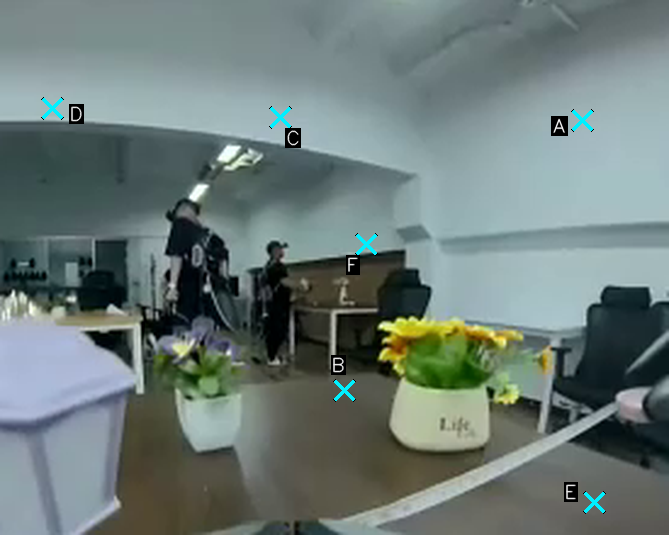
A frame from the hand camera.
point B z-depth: 0.7 meters
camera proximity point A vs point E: point E
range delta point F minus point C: 1.6 meters
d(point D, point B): 2.7 meters
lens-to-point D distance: 2.0 meters
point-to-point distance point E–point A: 3.0 meters
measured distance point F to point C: 2.1 meters
